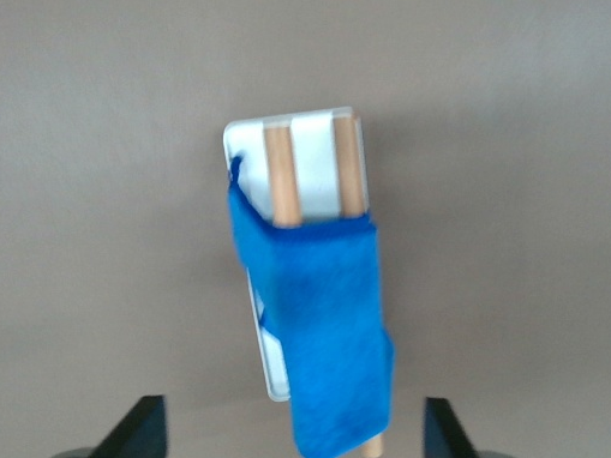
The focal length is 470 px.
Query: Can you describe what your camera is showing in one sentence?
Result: A blue cloth is draped over a white object with wooden rods, which sits on a plain greyish-brown surface between the dark tips of my gripper.
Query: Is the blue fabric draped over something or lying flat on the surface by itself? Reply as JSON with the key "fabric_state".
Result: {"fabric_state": "draped over something"}
Query: The towel at [321, 321] is how far from the point at [48, 10]? Roughly is fine. Write numbers in words.
Result: Twenty-nine centimetres
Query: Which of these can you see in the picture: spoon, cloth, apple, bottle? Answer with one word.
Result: Cloth
Query: Estimate depth: the towel at [321, 321]. Roughly is fine. Write numbers in words.
Result: Twenty-eight centimetres
Query: What is the distance between the camera and the rods at [282, 181]? Roughly is fine. Write numbers in words.
Result: Twenty-five centimetres
Query: I want to know how far the point at [201, 249] is from the camera. Roughly is fine. Write numbers in words.
Result: Thirty-eight centimetres
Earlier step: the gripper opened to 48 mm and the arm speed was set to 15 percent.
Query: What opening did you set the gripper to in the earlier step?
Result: I opened the gripper to 48 mm.
